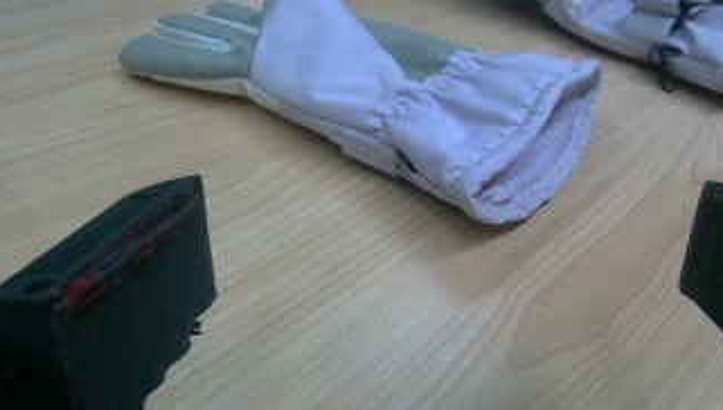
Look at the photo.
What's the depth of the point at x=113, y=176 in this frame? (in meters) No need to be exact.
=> approx. 0.21 m
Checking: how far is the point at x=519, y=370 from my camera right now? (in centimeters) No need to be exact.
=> approx. 14 cm
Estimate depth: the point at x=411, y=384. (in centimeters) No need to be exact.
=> approx. 14 cm
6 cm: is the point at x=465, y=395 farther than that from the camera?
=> yes
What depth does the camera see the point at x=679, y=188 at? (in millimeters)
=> approx. 196 mm
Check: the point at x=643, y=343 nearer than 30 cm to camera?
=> yes
